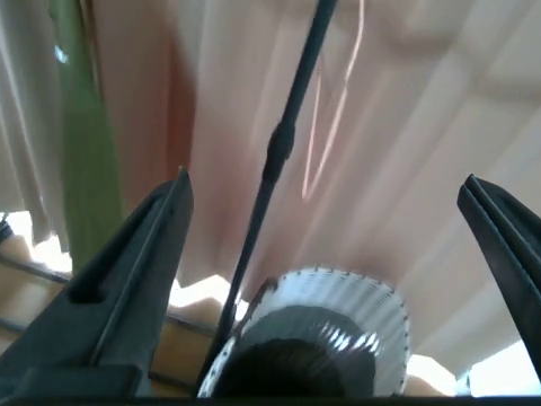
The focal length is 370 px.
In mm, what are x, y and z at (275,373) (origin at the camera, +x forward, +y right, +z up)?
(881, 13, -410)

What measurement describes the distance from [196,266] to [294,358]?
0.417m

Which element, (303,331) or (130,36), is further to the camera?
(303,331)

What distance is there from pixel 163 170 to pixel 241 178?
0.182 metres

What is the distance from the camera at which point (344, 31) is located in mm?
569

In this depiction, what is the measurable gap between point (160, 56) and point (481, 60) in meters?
0.544

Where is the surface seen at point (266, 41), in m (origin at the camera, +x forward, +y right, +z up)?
(0.605, -0.006, 0.266)

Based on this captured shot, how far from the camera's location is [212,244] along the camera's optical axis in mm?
1045

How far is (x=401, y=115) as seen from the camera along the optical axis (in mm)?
662

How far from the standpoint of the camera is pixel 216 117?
729mm

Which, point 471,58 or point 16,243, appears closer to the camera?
point 471,58

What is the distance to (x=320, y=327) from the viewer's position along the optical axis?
916 millimetres

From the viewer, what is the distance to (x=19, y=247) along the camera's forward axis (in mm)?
1104

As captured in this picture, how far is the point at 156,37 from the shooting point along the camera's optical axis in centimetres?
63.5

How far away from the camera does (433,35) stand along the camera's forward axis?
0.550 m

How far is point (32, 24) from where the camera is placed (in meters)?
0.640

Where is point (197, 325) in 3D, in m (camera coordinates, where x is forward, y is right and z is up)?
(1.070, -0.207, -0.350)

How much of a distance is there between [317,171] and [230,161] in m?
0.189

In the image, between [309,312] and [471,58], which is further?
[309,312]

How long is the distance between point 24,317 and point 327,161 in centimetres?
88.1

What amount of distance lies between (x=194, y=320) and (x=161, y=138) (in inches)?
21.73
